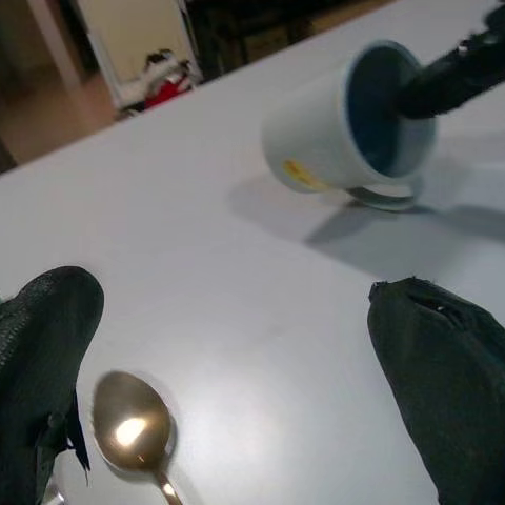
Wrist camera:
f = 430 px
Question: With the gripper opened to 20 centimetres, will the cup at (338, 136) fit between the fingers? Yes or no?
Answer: yes

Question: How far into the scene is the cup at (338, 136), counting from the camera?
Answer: Somewhere near 23.4 centimetres.

